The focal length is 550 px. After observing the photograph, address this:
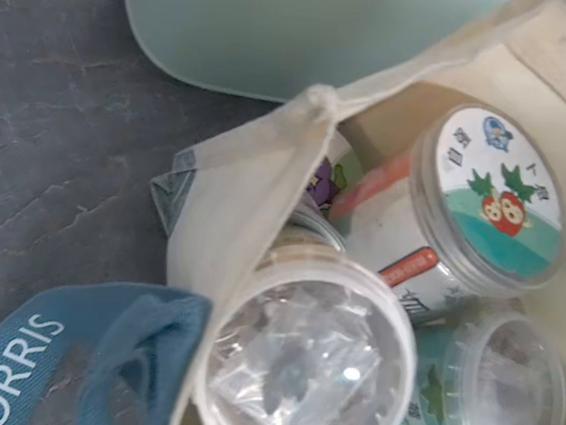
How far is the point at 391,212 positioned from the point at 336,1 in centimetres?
11.0

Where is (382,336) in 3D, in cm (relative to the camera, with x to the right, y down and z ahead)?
(3.2, 3.7, 18.1)

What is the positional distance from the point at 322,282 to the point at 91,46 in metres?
0.262

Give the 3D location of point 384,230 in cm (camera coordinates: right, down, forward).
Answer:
(4.6, 0.7, 25.5)

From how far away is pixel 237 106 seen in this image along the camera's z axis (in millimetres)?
406

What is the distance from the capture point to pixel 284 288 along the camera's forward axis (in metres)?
0.178

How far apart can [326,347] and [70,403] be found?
19.8 centimetres

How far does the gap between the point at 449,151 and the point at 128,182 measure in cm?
20.8

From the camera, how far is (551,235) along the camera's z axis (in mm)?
253

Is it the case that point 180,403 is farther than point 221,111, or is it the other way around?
point 221,111

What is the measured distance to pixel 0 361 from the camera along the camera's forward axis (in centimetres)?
29.1

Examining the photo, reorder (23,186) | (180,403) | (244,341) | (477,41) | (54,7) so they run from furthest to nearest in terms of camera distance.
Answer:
(54,7)
(23,186)
(477,41)
(244,341)
(180,403)

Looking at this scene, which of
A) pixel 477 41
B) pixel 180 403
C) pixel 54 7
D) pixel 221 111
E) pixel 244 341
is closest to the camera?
pixel 180 403

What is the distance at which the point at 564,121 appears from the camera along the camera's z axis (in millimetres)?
250

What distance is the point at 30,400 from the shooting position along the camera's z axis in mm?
299

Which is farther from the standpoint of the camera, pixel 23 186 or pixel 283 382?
pixel 23 186

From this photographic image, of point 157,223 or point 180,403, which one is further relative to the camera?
point 157,223

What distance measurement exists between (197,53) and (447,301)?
0.202 meters

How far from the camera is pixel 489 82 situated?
0.255 metres

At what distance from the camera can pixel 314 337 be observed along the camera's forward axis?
17.8cm

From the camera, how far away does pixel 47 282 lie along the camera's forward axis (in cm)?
31.9

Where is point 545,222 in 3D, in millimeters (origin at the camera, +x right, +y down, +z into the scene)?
(118, 4, 253)

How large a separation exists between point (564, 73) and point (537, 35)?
22mm
